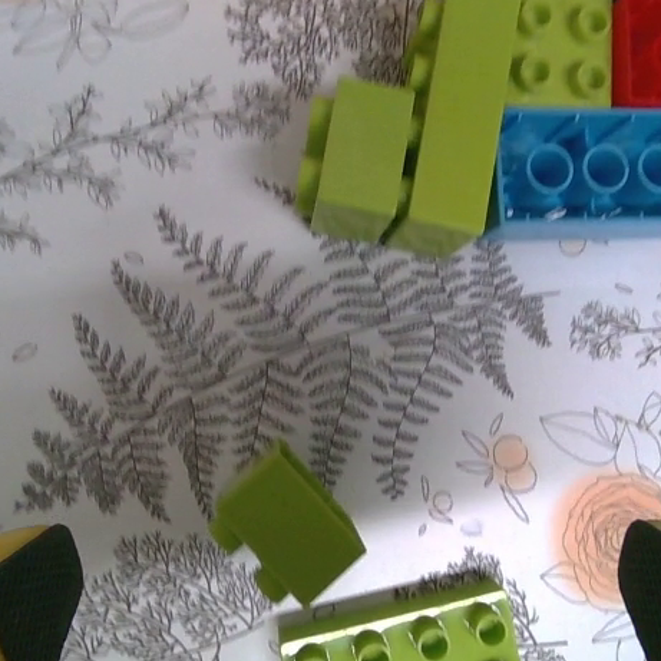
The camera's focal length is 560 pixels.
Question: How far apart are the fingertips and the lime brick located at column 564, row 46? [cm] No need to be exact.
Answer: 14

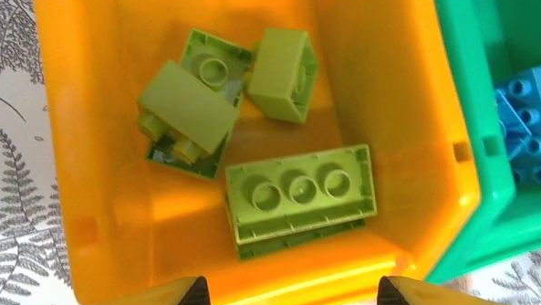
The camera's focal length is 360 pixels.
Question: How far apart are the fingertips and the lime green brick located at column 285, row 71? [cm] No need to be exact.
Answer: 9

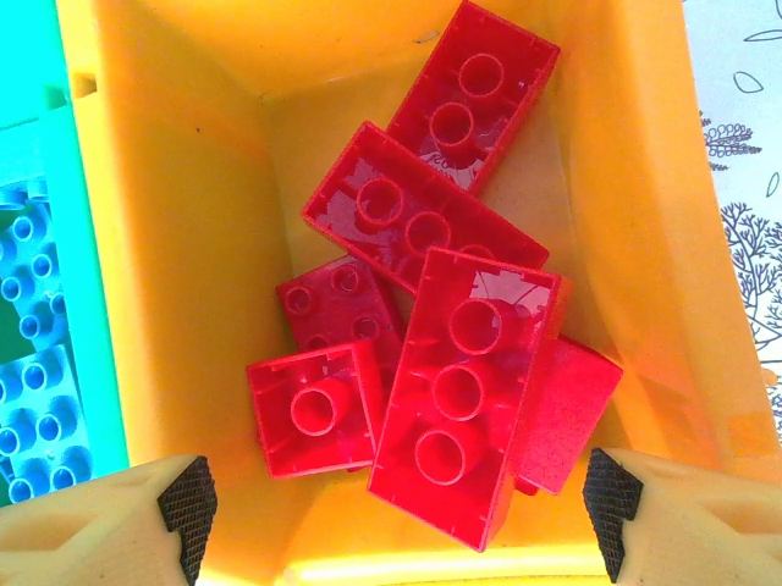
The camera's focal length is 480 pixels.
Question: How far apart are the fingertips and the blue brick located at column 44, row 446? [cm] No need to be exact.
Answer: 12

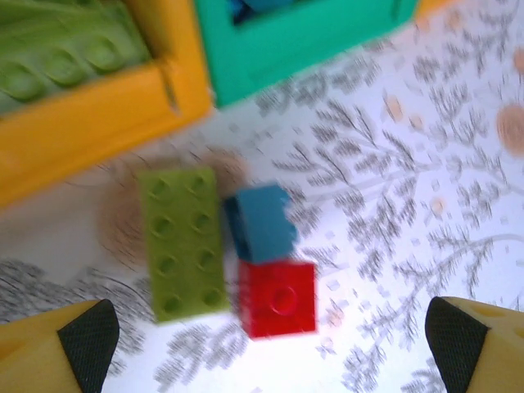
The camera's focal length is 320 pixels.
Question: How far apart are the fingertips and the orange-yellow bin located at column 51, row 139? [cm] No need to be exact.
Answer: 9

